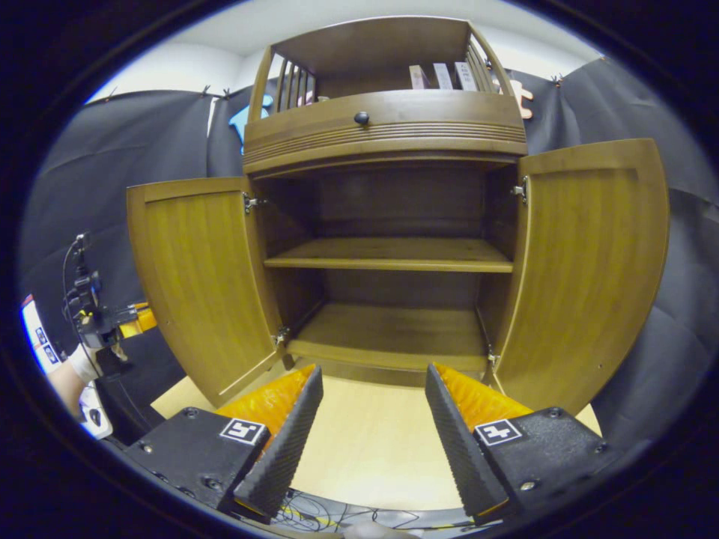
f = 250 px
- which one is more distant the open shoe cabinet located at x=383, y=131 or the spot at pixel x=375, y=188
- The spot at pixel x=375, y=188, by depth.
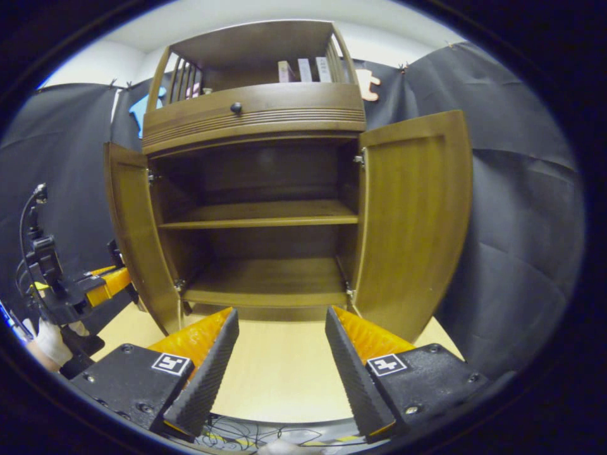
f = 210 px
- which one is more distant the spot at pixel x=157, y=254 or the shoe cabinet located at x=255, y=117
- The spot at pixel x=157, y=254, by depth.
